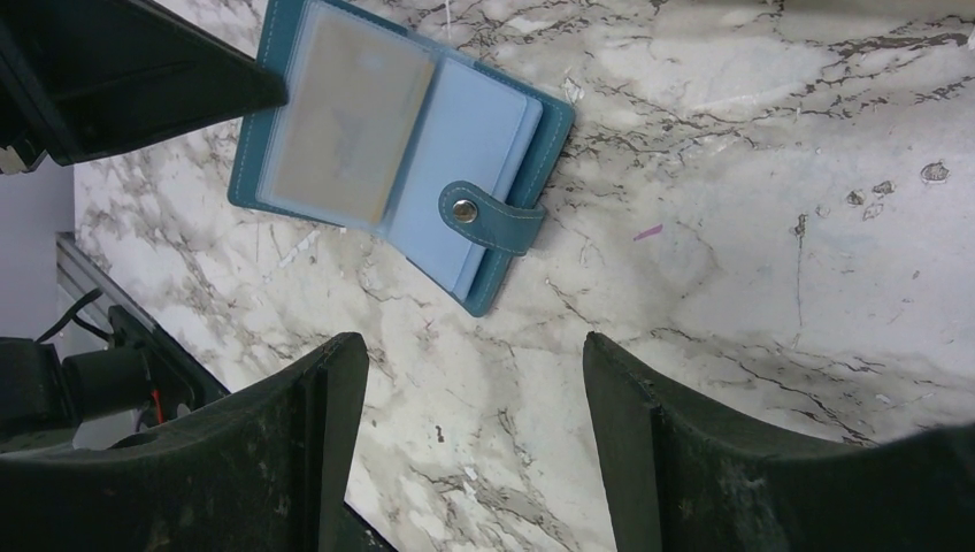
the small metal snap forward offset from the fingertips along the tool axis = 7.1 centimeters
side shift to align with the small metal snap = left by 0.5 centimeters
